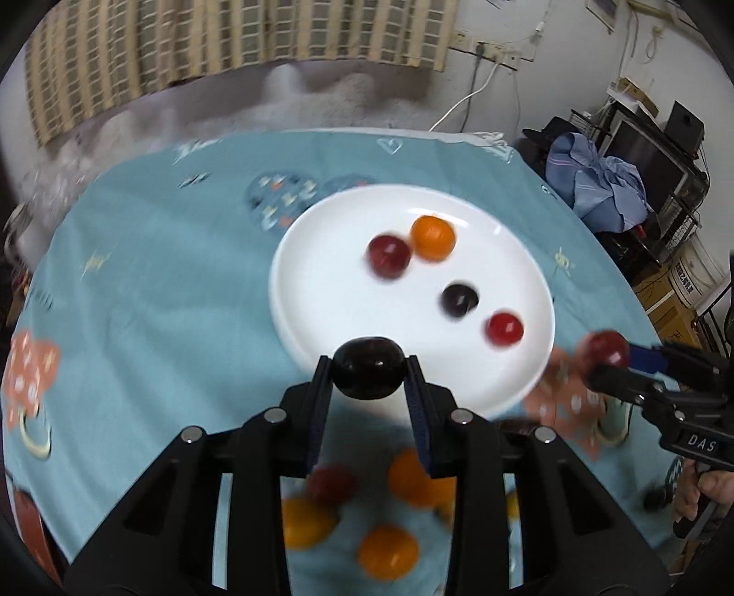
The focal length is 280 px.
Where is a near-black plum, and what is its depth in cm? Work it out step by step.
Position in the image: (459, 299)
Edge pixels: (445, 313), (471, 287)
Span in pixels = √((471 - 445)² + (313 - 287)²) = 37 px
True span ≈ 3.1 cm
Distance from the camera = focal length × true span / span in pixels = 280 × 3.1 / 37 = 23.5 cm
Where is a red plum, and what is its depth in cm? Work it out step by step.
Position in the image: (388, 257)
Edge pixels: (377, 277), (397, 236)
Span in pixels = √((397 - 377)² + (277 - 236)²) = 46 px
True span ≈ 3.9 cm
Distance from the camera = focal length × true span / span in pixels = 280 × 3.9 / 46 = 23.7 cm
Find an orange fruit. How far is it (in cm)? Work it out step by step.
Position in the image: (432, 236)
Edge pixels: (410, 230), (453, 247)
Span in pixels = √((453 - 410)² + (247 - 230)²) = 46 px
True span ≈ 4.5 cm
Distance from the camera = focal length × true span / span in pixels = 280 × 4.5 / 46 = 27.4 cm
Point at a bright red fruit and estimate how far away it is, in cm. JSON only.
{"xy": [504, 328], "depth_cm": 21.1}
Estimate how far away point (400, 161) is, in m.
0.403
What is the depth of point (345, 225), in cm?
28.2
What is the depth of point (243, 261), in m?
0.253
